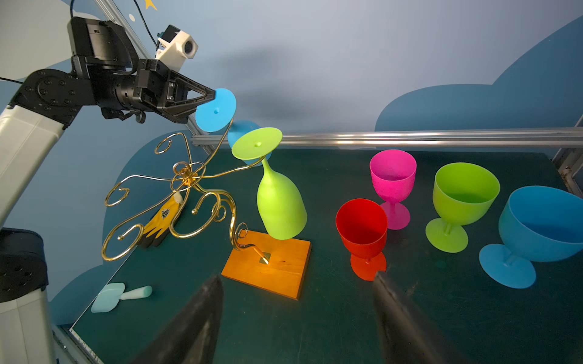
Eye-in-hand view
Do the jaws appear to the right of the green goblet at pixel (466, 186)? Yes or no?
No.
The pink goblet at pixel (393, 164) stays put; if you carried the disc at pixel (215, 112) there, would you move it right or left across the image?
Right.
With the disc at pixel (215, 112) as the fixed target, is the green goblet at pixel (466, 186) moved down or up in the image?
Up.
